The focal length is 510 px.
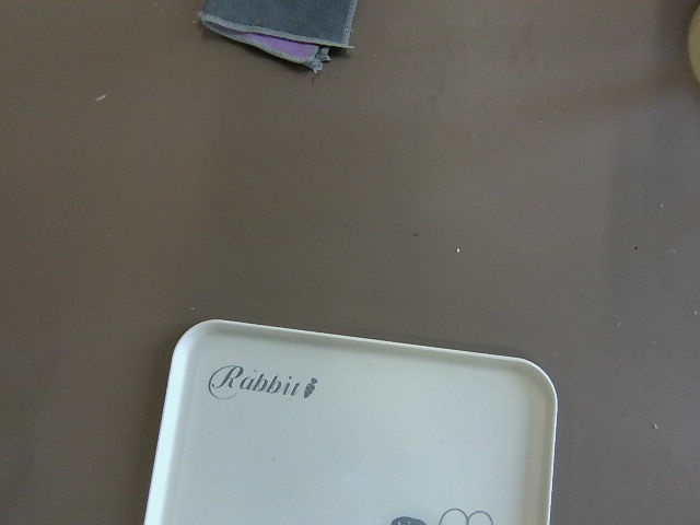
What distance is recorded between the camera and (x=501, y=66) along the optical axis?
1.471ft

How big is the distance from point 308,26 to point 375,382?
1.024 ft

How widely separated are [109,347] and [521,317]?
34.0 centimetres

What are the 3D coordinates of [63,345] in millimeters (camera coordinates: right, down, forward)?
(-237, 70, 417)

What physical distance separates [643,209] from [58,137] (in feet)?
1.670

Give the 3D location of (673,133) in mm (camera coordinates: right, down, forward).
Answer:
(279, -110, 437)

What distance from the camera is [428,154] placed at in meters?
0.437

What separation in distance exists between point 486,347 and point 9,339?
0.394m

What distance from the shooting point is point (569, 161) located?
435mm

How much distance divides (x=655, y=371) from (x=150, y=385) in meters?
0.410

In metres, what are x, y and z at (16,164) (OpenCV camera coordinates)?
(-0.292, -0.084, 0.440)

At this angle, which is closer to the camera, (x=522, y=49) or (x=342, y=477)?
(x=342, y=477)

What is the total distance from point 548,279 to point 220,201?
284 mm

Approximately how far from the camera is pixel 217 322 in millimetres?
406

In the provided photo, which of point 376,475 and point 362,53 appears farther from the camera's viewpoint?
point 362,53

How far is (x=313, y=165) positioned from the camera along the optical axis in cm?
43.7

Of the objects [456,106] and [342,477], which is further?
[456,106]

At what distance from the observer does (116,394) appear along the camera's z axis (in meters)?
0.411

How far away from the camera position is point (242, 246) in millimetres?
428

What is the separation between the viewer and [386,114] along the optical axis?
0.443m

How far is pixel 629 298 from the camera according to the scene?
0.417 meters
